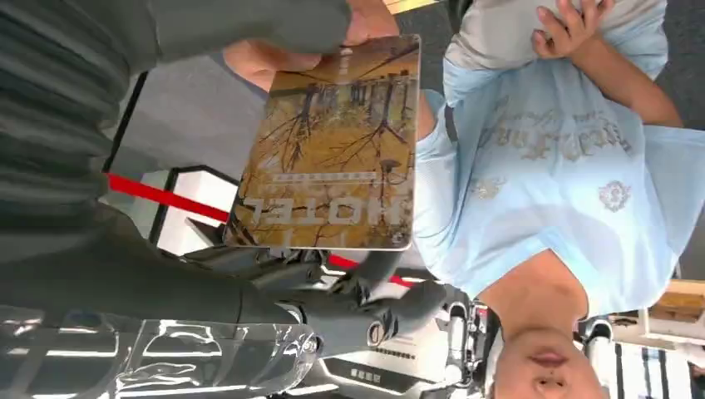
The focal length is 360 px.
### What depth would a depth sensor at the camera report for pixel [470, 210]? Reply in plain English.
Looks like 0.622 m.

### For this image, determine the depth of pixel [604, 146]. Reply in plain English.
It's about 0.540 m away.

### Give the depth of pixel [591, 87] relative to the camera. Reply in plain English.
Roughly 0.575 m from the viewpoint.

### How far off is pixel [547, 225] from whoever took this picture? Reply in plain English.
I'd say 0.567 m.

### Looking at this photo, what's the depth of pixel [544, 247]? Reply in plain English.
I'd estimate 0.565 m.

